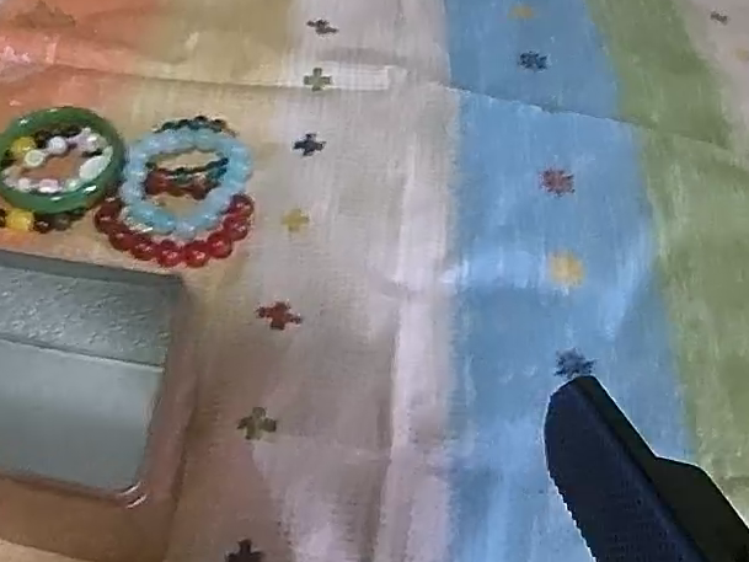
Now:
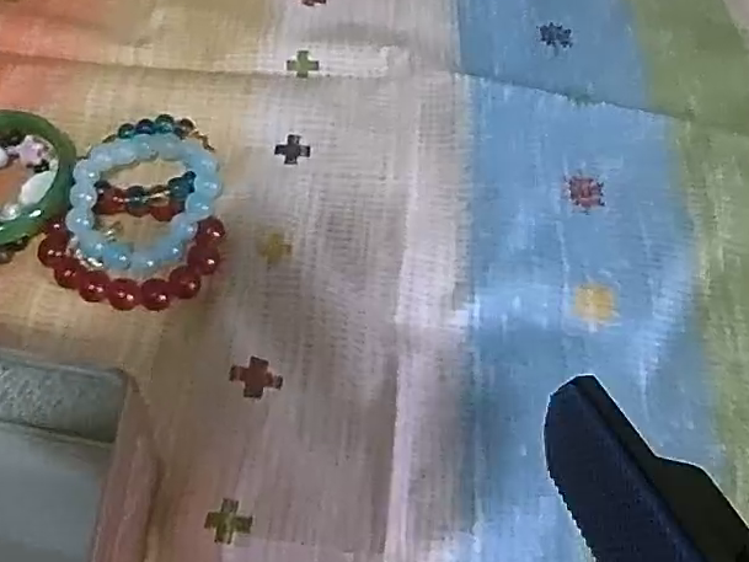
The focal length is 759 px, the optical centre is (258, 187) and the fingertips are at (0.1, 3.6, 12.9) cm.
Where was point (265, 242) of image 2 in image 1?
[286, 215]
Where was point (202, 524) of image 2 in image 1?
[235, 426]
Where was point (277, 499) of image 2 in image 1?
[298, 409]
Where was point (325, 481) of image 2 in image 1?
[339, 396]
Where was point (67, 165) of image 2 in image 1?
[119, 151]
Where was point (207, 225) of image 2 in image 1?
[239, 200]
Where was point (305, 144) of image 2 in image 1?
[320, 141]
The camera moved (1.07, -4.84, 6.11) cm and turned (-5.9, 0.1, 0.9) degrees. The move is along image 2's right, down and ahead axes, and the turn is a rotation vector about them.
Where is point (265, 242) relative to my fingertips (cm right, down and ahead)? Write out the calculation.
Match in image 1: (286, 215)
Lens distortion: small
Corrected for the turn = (286, 215) rotated by (5.9, -0.1, -0.9) degrees = (285, 136)
Parallax in y = 136 − 242 = -106 px
Pixels from centre = 136 − 187 = -51 px
Depth = (focal length × move down − pixels from centre × move ahead) / parallax = (759 × (-4.84) − (-51) × 6.11) / (-106) = (-3673.56 − (-311.61)) / (-106) = -3361.95 / (-106) = 31.7 cm
Right of the camera = (x − centre x) × depth / focal length = (265 − 258) × 31.7 / 759 = 0.3 cm
Down from the camera = (y − centre y) × depth / focal length = (242 − 187) × 31.7 / 759 = 2.3 cm
From the fingertips = (right, down, depth) − fingertips = (0.3, 2.3, 31.7) − (0.1, 3.6, 12.9) = (0.2, -1.3, 18.8) cm
If I closed now, would that point be between the fingertips? no
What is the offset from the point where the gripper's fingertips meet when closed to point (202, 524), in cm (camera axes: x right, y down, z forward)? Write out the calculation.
Match in image 1: (235, 426)
Lens distortion: too large to triangulate
Depth by eye ≈ 23.8 cm
Right of the camera ≈ -1.9 cm
Down from the camera ≈ 11.4 cm
From the fingertips = (right, down, depth) − fingertips = (-1.9, 11.4, 23.8) − (0.1, 3.6, 12.9) = (-2.0, 7.8, 10.9) cm
If I closed now, would that point be between the fingertips? no
